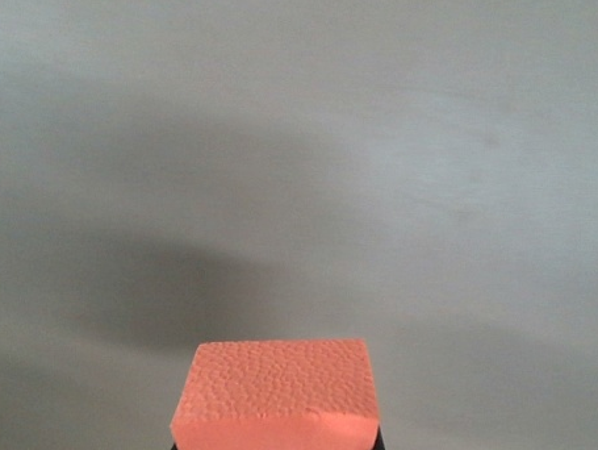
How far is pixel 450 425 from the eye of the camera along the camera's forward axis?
0.326 metres

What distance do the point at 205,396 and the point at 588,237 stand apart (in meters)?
0.263

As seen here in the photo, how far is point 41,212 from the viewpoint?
31.7cm

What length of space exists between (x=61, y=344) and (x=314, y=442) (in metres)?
0.255

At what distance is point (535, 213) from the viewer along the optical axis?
0.304 metres

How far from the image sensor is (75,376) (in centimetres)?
33.3

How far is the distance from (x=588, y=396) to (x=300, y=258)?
21.0 cm

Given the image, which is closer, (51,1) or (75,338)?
(51,1)

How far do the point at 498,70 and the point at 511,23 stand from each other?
0.085 feet

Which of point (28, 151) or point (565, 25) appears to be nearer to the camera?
point (565, 25)

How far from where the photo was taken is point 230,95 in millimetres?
302

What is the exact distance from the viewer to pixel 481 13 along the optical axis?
0.289 meters

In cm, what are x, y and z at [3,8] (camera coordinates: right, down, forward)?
(-16.7, -12.2, 30.1)

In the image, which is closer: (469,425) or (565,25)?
(565,25)

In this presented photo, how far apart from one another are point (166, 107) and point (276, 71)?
0.068 metres

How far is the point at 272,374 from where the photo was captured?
15.3cm

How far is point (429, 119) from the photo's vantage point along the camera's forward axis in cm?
29.8

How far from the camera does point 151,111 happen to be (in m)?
0.305

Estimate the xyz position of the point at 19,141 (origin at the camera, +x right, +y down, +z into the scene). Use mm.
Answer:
(-167, -49, 312)

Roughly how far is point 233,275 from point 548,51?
0.740ft

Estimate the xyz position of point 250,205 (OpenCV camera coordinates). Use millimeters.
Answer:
(-29, -11, 311)
